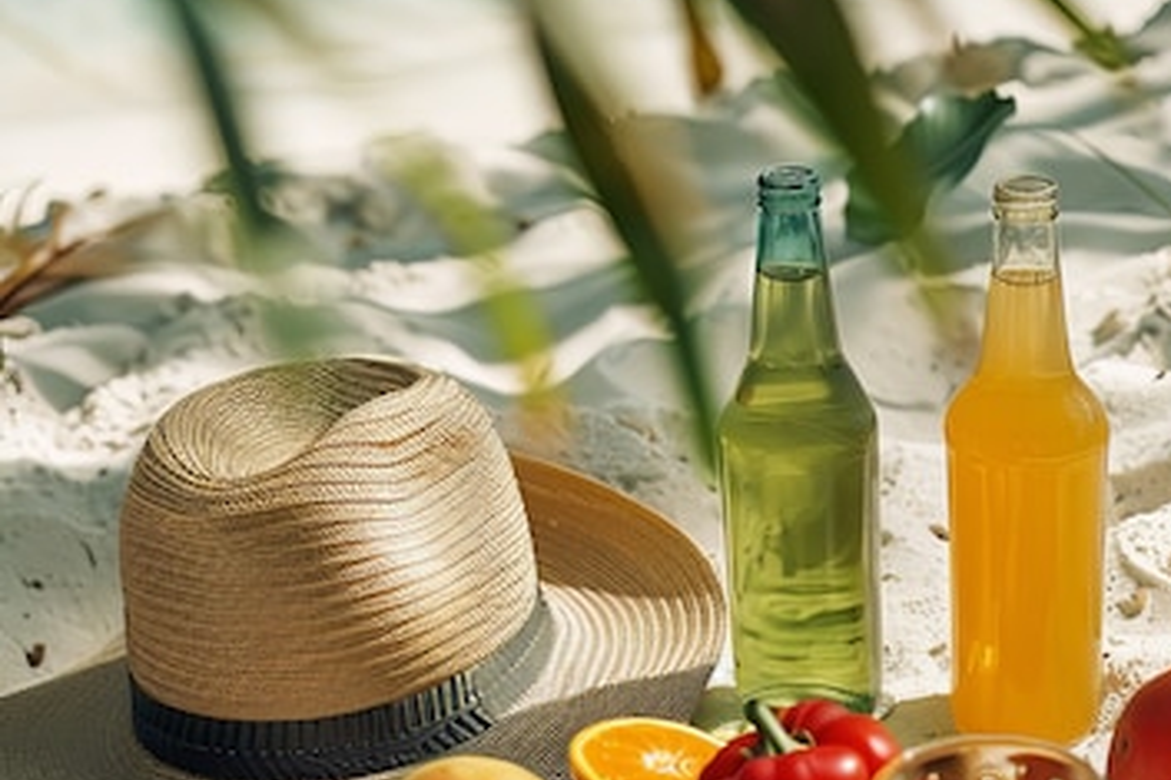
[request] Is the width of the green glass bottle at (x=801, y=472) above 0.03 m?
A) No
B) Yes
[reply] B
[request] what is distance of the orange slice at (x=638, y=775) to the camera
A) 1.0 m
B) 1.6 m
[reply] B
[request] Does the glass bottle with orange juice at (x=1026, y=496) measure wider than 0.05 m across?
A) Yes
B) No
[reply] A
[request] Estimate the physical length of the green glass bottle at (x=801, y=472) from the picture.
A) 0.6 m
B) 0.2 m
C) 1.0 m
D) 0.4 m
[reply] B
